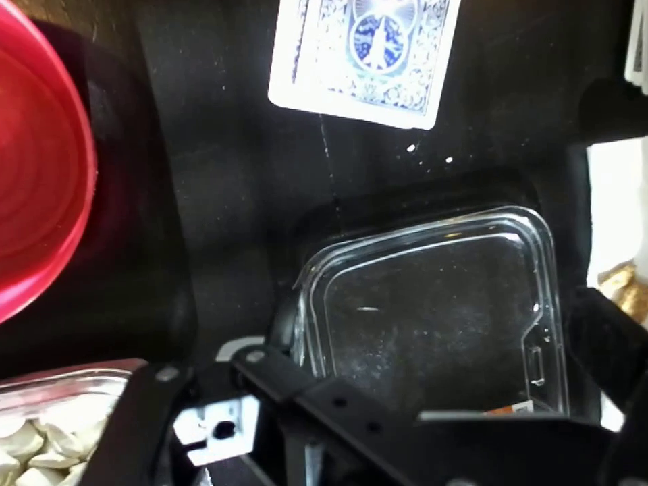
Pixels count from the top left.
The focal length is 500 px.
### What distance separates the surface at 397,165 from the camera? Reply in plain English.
The z-distance from the camera to the surface at 397,165 is 22.3 centimeters.

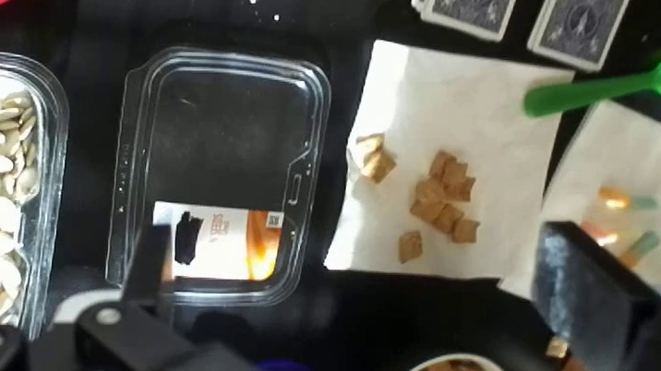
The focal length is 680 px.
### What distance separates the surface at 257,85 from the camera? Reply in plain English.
The z-distance from the camera to the surface at 257,85 is 43.6 centimeters.

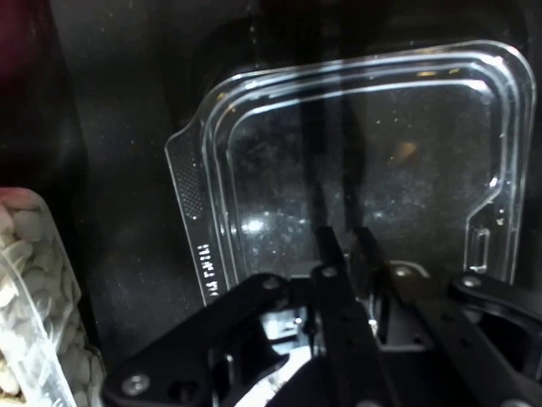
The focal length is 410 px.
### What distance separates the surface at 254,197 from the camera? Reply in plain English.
The z-distance from the camera to the surface at 254,197 is 17.3 centimeters.

